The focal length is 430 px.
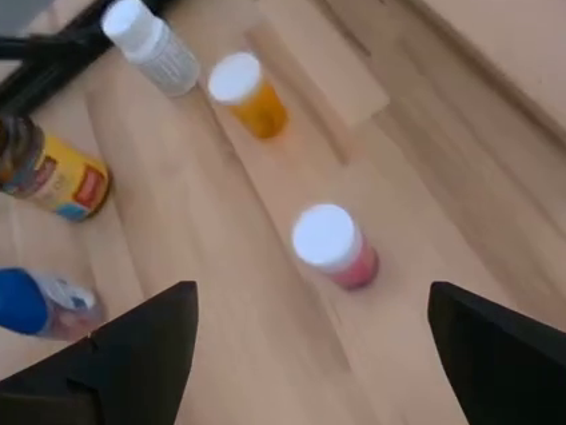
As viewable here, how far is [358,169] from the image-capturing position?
0.35 metres

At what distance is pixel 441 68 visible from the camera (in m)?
0.35

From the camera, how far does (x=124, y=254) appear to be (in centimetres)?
41.6

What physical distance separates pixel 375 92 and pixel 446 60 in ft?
0.20

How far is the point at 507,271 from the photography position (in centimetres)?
27.9

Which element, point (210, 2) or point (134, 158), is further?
point (210, 2)

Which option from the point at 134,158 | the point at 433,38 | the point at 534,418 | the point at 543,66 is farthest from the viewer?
the point at 134,158

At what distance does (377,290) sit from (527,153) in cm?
14.0

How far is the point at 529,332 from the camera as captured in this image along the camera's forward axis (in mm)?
76

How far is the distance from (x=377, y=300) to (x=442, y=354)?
21.1cm

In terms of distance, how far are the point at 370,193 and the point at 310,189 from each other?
50 mm

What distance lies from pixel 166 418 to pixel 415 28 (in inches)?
14.78

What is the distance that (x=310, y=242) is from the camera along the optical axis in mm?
255

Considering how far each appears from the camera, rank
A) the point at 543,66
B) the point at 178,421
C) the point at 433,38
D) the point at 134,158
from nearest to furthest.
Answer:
the point at 543,66, the point at 178,421, the point at 433,38, the point at 134,158

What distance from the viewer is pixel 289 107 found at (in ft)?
1.31

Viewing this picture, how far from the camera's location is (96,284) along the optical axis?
416 millimetres

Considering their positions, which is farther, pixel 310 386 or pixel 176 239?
pixel 176 239

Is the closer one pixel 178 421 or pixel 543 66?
pixel 543 66

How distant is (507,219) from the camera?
291 millimetres

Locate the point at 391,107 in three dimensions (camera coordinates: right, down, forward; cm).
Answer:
(8.8, -8.5, 35.6)

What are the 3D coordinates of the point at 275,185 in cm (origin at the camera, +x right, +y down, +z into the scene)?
(-0.6, -2.3, 37.4)

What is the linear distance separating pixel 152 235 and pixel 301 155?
0.523 feet

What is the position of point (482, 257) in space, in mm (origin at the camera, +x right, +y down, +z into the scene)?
(133, 30, 289)
